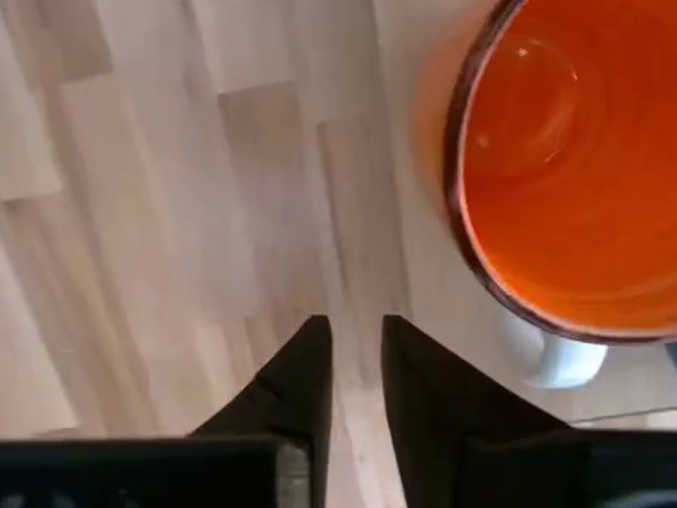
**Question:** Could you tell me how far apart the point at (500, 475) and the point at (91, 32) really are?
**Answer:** 244 mm

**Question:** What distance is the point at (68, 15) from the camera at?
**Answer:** 214 mm

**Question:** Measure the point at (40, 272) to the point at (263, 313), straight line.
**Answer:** 124 mm

